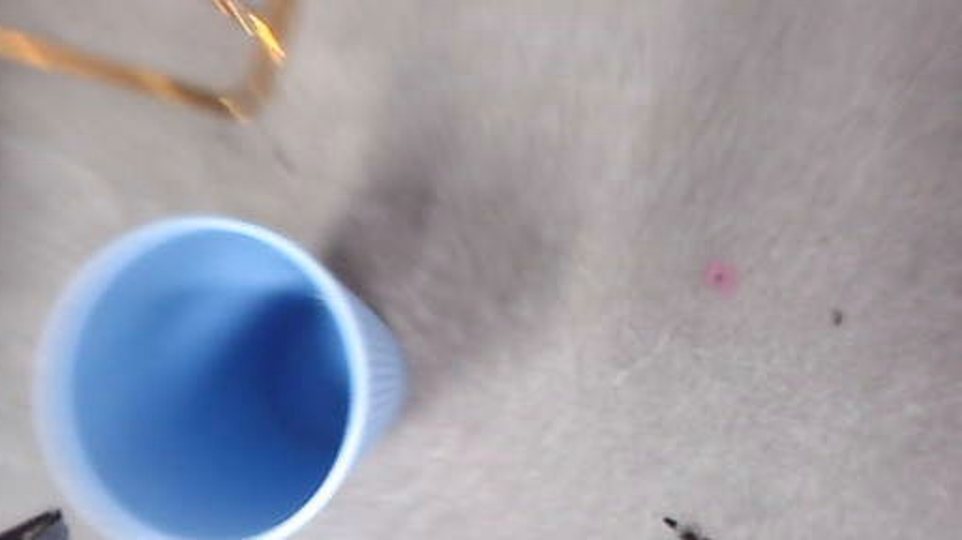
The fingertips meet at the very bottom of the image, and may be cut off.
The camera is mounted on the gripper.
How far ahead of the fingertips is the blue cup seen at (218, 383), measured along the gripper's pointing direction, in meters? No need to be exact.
0.14 m
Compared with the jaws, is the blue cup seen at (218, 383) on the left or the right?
Left
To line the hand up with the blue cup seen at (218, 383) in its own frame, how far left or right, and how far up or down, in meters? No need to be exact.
0.05 m to the left; 0.03 m down
